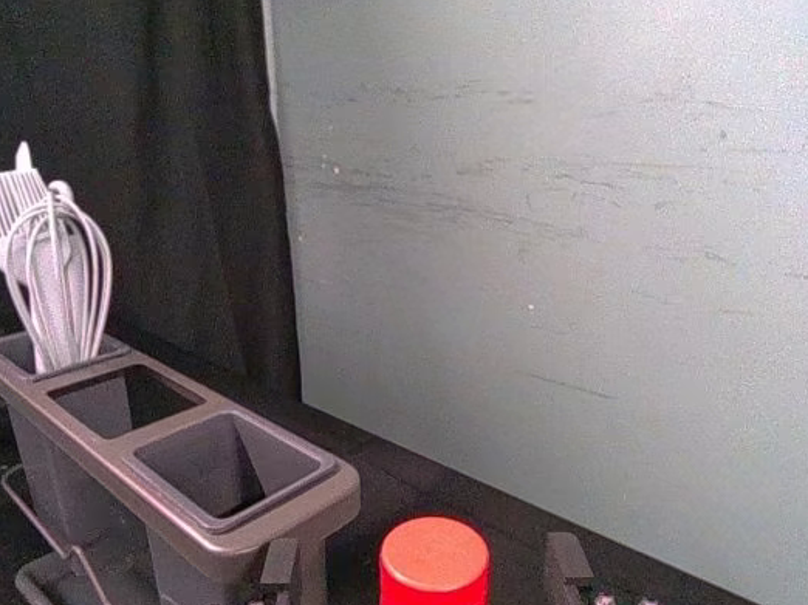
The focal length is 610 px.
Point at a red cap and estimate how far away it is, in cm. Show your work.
Position in the image: (432, 557)
Edge pixels: (381, 586), (488, 586)
Size in the image = 488 − 381 = 107 px
Actual size ≈ 2.8 cm
Distance = focal length × actual size / size in the image = 610 × 2.8 / 107 = 16.0 cm
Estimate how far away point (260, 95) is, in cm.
89.3
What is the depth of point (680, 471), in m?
0.681
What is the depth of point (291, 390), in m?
1.061
